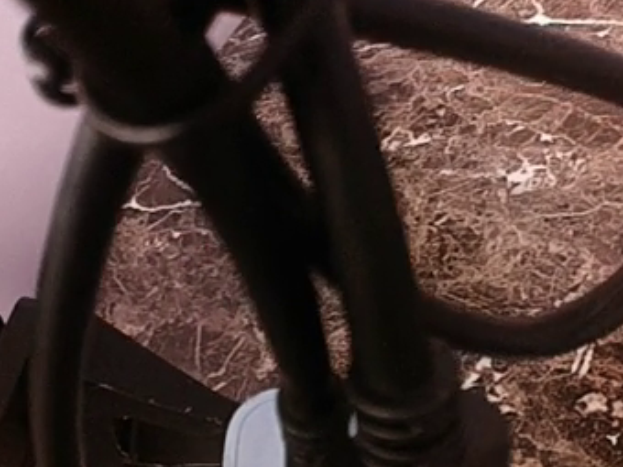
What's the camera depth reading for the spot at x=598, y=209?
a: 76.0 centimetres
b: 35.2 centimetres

b: 35.2 centimetres

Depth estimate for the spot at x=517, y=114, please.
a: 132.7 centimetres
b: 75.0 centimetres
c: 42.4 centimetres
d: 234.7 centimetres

c: 42.4 centimetres

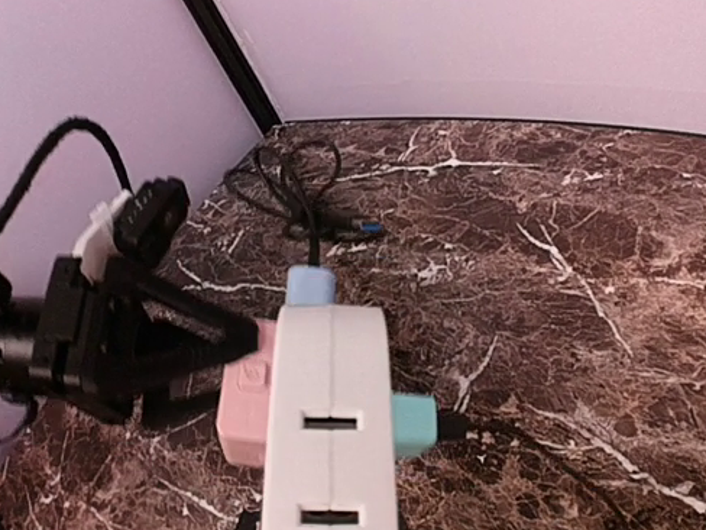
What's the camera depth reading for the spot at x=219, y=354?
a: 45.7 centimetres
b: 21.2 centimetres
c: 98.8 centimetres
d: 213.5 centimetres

b: 21.2 centimetres

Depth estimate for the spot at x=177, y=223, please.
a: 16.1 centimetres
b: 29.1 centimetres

b: 29.1 centimetres

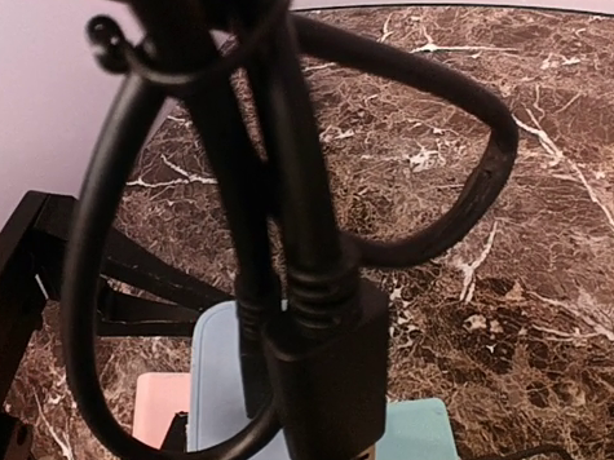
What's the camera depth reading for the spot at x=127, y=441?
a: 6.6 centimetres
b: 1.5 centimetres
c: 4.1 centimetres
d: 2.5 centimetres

a: 6.6 centimetres

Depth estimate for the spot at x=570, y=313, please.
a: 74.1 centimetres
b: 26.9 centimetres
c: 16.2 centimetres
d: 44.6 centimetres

b: 26.9 centimetres

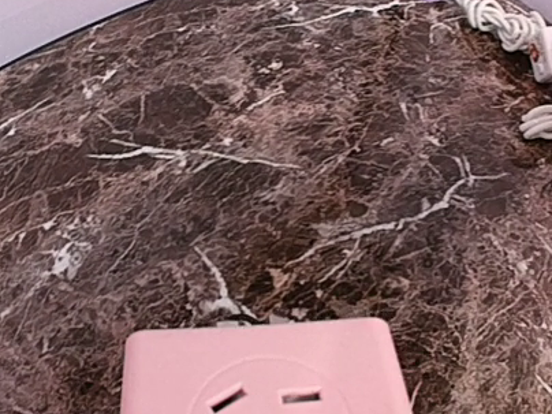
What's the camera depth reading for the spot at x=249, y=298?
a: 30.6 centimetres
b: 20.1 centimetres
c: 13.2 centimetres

a: 30.6 centimetres

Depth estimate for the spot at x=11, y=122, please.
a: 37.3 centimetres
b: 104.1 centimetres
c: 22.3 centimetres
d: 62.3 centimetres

a: 37.3 centimetres

